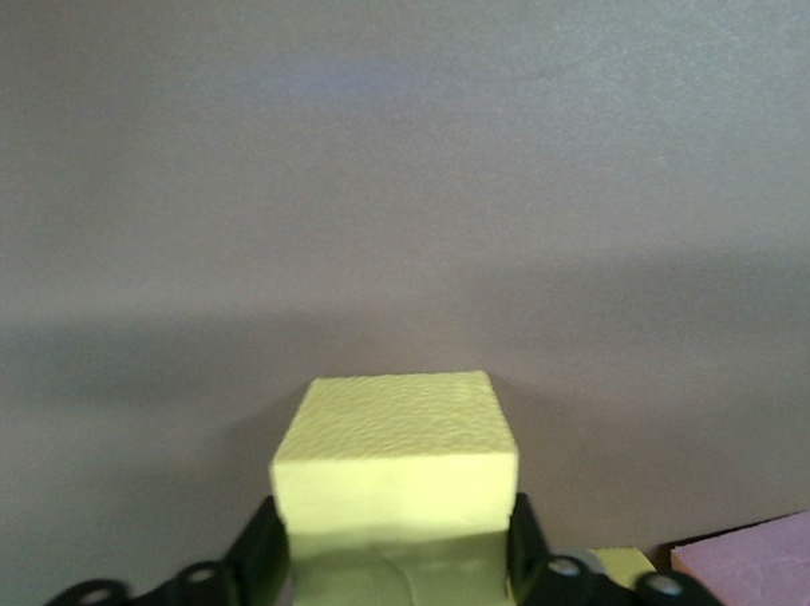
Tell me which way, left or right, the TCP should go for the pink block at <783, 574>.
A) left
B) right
B
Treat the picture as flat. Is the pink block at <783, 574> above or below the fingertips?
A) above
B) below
B
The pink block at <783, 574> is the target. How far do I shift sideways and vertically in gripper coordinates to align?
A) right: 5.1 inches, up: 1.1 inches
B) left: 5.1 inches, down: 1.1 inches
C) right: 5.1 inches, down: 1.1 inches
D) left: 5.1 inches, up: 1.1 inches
C
